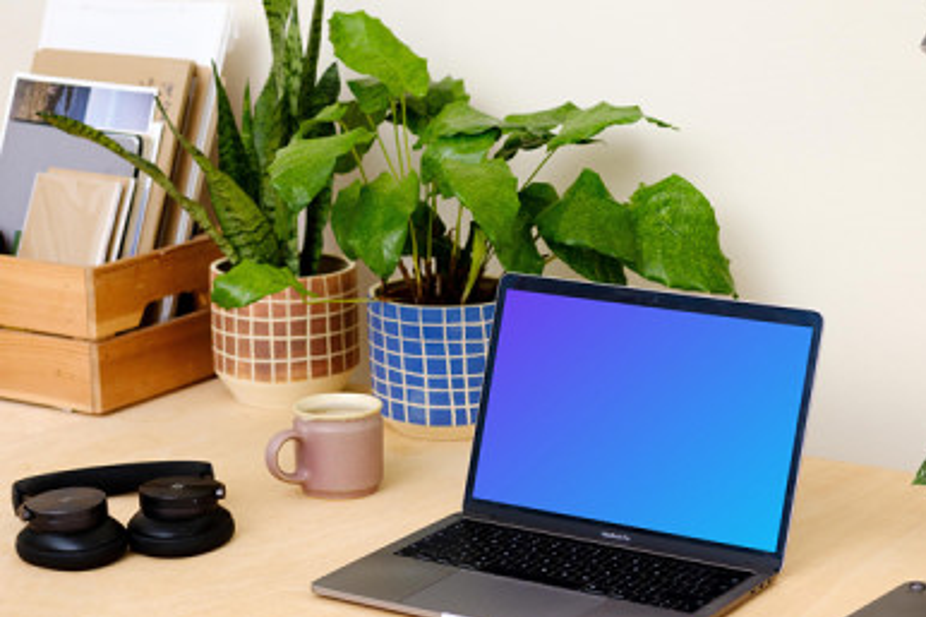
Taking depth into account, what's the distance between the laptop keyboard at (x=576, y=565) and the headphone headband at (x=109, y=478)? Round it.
About 0.4 m
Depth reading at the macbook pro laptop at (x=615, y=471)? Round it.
About 2.2 m
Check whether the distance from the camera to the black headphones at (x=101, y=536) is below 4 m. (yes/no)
Yes
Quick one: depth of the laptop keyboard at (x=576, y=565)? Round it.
About 2.1 m
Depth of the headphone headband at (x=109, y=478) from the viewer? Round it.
About 2.2 m
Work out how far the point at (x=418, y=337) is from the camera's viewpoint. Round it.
About 2.4 m
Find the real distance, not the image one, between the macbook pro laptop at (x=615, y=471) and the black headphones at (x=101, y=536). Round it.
About 0.4 m
